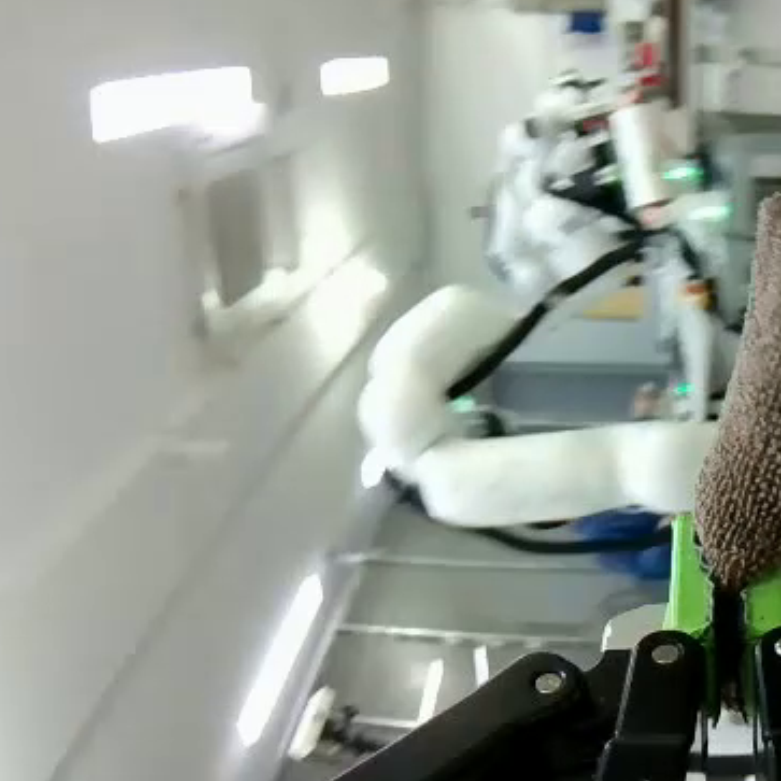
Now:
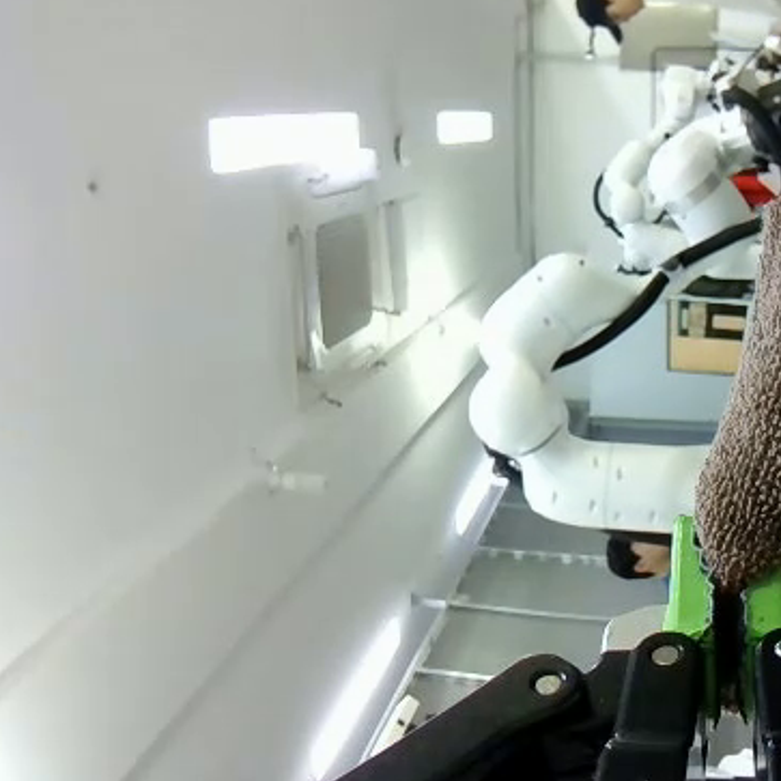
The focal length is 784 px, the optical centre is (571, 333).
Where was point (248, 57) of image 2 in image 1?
[132, 18]
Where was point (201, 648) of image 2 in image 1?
[120, 628]
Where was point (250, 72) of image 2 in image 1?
[135, 33]
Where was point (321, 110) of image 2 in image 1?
[210, 67]
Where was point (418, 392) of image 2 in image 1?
[320, 347]
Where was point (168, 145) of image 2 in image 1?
[54, 115]
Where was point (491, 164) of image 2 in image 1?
[383, 111]
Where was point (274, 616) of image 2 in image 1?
[189, 587]
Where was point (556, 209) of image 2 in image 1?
[451, 154]
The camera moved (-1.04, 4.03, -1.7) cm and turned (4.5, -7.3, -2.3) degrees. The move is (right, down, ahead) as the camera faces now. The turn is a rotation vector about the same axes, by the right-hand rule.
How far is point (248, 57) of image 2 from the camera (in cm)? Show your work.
In image 1: (132, 18)
Lens distortion: too large to triangulate
Depth ≈ 249.9 cm
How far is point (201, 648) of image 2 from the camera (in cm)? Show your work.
In image 1: (120, 628)
Lens distortion: too large to triangulate
Depth ≈ 221.9 cm
